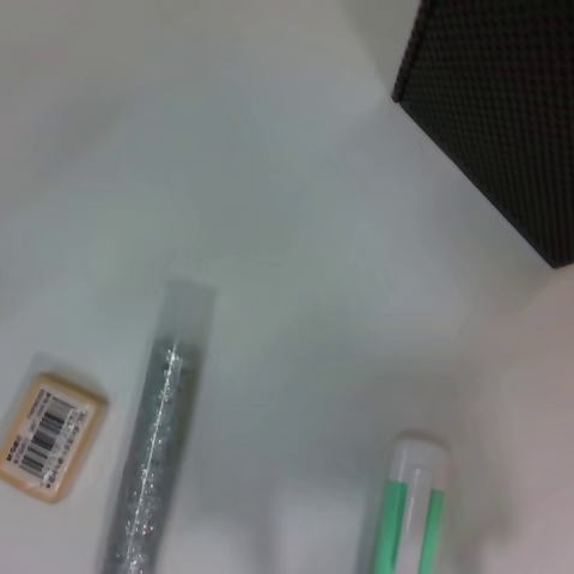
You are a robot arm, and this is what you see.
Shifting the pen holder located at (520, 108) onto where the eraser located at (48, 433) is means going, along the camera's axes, 12 cm to the left, 8 cm down and 5 cm forward.
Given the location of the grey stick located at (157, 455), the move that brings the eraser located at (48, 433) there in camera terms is 3 cm to the right, 1 cm down and 0 cm back.
